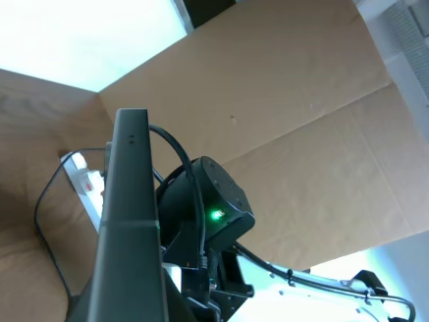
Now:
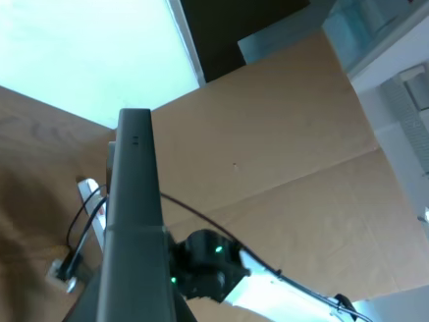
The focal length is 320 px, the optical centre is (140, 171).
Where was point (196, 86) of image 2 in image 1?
[184, 34]
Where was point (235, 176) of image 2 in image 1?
[233, 130]
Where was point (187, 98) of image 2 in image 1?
[174, 49]
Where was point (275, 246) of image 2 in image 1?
[281, 201]
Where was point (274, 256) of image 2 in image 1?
[281, 211]
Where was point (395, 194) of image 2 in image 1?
[409, 133]
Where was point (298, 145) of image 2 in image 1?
[301, 89]
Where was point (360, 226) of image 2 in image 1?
[372, 171]
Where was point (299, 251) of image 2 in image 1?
[307, 203]
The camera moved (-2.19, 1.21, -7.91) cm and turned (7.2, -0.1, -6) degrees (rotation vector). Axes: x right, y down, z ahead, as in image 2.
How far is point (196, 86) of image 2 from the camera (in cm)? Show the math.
Match in image 1: (184, 34)
Lens distortion: small
Without the rotation = (184, 34) rotated by (-7.2, 0.1, 6) degrees = (194, 84)
Disparity in x = 194 − 196 = -2 px, too small to triangulate
Estimated depth ≈ 108.0 cm
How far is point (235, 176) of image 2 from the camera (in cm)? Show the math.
Match in image 1: (233, 130)
Lens distortion: small
Without the rotation = (233, 130) rotated by (-7.2, 0.1, 6) degrees = (235, 180)
Disparity in y = 180 − 176 = 4 px, too small to triangulate
Estimated depth ≈ 104.6 cm
